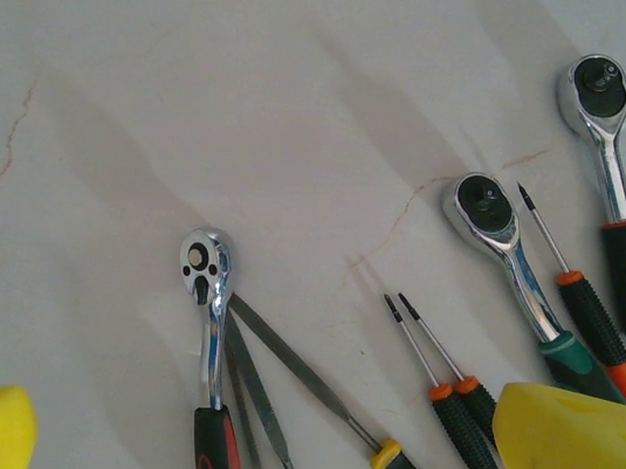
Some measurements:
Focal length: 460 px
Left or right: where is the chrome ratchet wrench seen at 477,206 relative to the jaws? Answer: Right.
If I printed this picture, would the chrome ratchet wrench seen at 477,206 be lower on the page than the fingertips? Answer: No.
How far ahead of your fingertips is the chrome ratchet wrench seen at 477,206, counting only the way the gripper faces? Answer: Roughly 13.1 centimeters.
